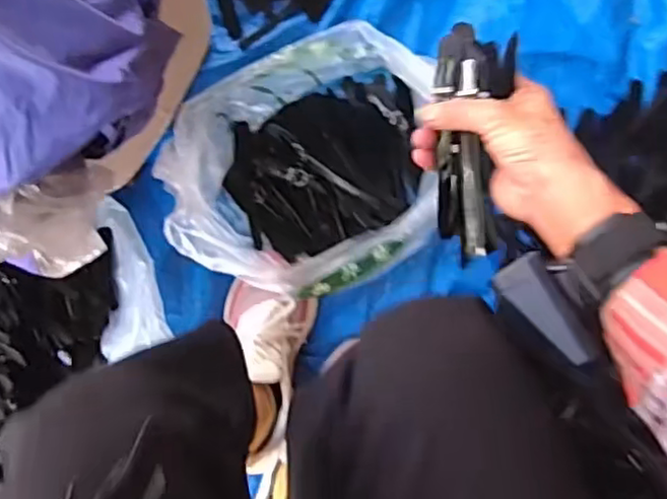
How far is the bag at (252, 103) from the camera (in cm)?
70.7
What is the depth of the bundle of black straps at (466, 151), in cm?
46.1
